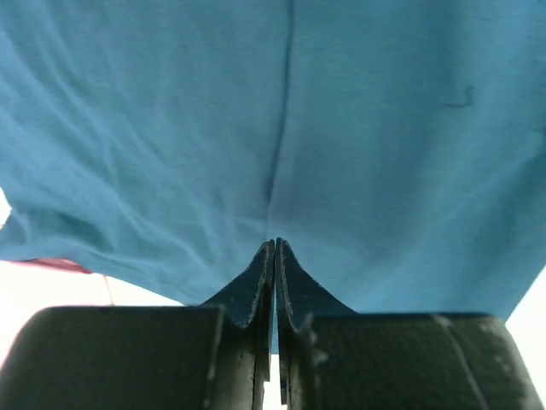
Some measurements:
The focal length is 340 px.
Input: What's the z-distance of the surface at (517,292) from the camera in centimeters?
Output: From the viewpoint of this photo, the surface at (517,292) is 14.5 cm away.
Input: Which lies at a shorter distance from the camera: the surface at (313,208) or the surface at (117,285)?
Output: Of the surface at (313,208) and the surface at (117,285), the camera is closer to the surface at (313,208).
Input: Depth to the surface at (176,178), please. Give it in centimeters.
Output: The photo places the surface at (176,178) at a depth of 17.8 cm.
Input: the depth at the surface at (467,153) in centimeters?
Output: The estimated depth of the surface at (467,153) from the camera is 12.1 cm.
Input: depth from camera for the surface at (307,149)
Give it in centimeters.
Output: From the lens, the surface at (307,149) is about 14.2 cm away.
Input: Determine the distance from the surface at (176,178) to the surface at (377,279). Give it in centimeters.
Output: The direct distance between the surface at (176,178) and the surface at (377,279) works out to 11.7 cm.
